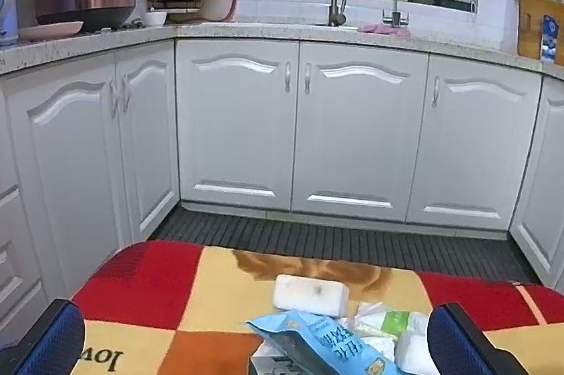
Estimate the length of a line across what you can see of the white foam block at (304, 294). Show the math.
Real span ≈ 5.9 cm
Edge pixels: (273, 290), (347, 301)
Span in pixels = √((347 - 273)² + (301 - 290)²) = 75 px
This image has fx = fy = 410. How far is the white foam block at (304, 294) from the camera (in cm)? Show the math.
Depth = focal length · real span / span in pixels = 410 · 5.9 / 75 = 32.3 cm
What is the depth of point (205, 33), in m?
1.383
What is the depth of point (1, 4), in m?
0.809
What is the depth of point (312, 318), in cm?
30.0
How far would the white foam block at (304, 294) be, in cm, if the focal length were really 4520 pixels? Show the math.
Depth = focal length · real span / span in pixels = 4520 · 5.9 / 75 = 355.6 cm
